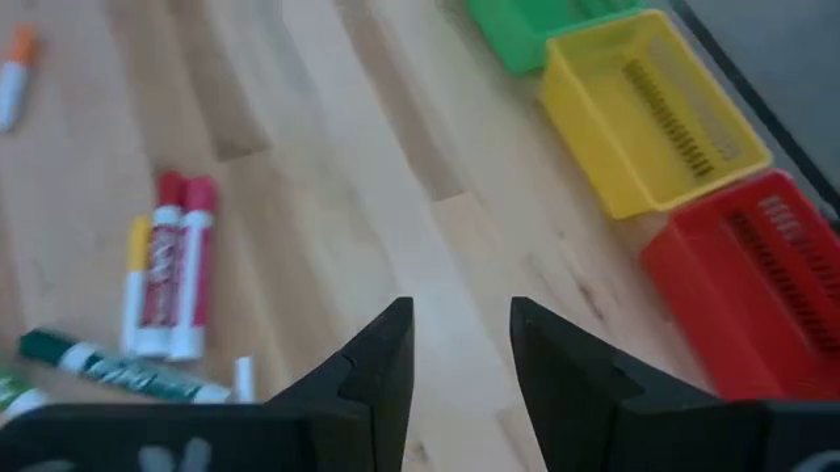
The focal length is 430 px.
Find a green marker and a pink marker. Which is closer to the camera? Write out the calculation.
Green marker: at (124, 373), depth ≈ 23.8 cm
Pink marker: at (193, 266), depth ≈ 26.4 cm
Compare the depths: 23.8 < 26.4
Closer to the camera: green marker
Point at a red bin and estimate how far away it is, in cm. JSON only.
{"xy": [742, 256], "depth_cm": 33.8}
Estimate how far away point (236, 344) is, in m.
0.27
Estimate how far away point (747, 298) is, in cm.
32.6
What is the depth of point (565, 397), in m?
0.07
